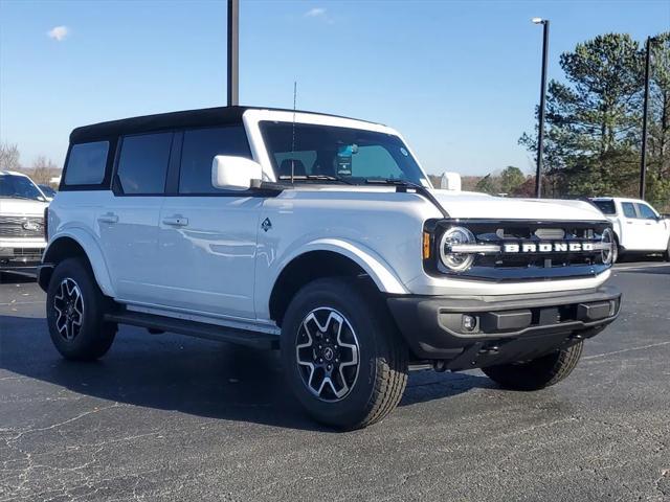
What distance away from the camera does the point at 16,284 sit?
13656mm

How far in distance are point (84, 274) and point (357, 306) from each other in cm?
312

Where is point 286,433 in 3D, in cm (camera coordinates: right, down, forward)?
(-29, 108, 468)

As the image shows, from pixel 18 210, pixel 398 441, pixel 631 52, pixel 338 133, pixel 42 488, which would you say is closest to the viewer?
pixel 42 488

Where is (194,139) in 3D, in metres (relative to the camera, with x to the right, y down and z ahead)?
(-1.08, -0.86, 6.09)

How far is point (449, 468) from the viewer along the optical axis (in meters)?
4.07

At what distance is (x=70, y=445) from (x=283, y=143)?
2511mm

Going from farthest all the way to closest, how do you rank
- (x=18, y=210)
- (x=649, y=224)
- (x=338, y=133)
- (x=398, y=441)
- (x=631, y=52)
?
(x=631, y=52)
(x=649, y=224)
(x=18, y=210)
(x=338, y=133)
(x=398, y=441)

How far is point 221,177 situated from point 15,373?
8.76 ft

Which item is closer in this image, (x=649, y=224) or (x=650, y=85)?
(x=649, y=224)

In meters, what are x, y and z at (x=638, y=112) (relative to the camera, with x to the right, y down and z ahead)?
(14.21, -6.51, 37.09)

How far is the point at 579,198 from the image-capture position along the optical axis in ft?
19.5

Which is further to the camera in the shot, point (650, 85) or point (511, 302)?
point (650, 85)

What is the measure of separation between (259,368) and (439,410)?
6.33ft

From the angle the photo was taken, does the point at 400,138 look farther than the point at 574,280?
Yes

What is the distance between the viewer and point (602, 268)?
517 cm

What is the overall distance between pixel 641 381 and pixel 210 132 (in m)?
3.88

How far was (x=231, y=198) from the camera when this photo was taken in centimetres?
545

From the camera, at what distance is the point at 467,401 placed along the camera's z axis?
5566mm

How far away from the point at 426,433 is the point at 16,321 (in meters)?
6.17

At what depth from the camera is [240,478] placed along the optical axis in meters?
3.90

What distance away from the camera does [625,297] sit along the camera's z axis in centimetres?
1223

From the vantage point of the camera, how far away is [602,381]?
6238mm
